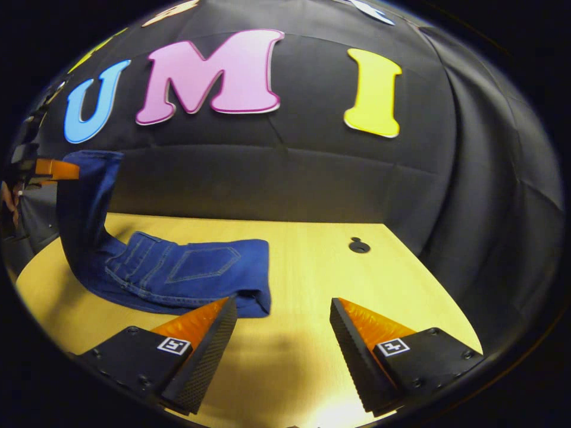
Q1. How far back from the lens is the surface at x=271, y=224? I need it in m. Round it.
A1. About 0.51m.

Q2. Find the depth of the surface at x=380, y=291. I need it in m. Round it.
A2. About 0.29m.

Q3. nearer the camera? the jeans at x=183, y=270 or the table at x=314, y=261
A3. The jeans.

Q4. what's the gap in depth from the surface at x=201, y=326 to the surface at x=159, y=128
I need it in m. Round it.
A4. About 0.26m.

